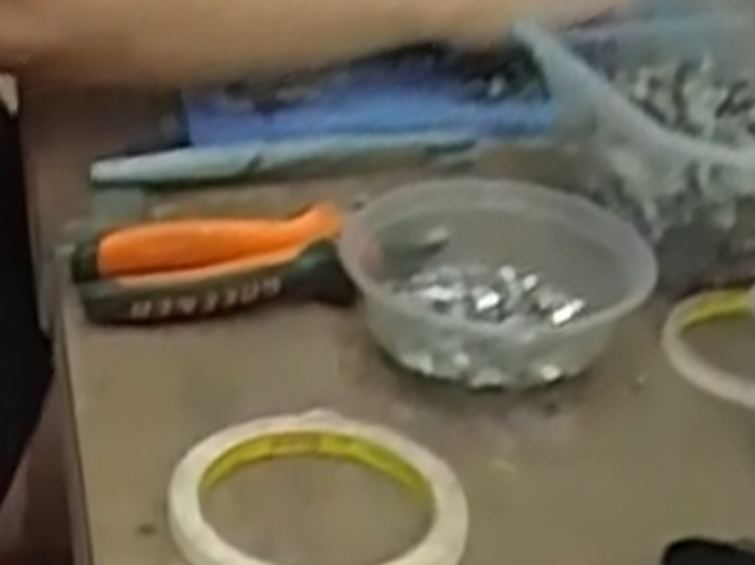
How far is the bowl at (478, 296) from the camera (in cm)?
64.5
